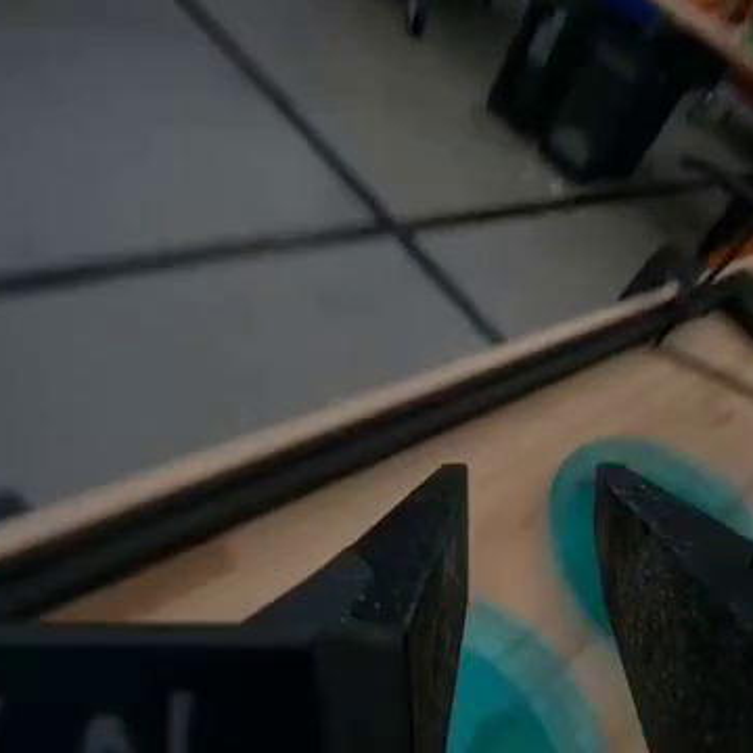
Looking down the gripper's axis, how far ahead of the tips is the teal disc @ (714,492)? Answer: 10.9 inches.
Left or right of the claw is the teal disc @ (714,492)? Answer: Right.
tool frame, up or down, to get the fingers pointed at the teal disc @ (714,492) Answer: Down.
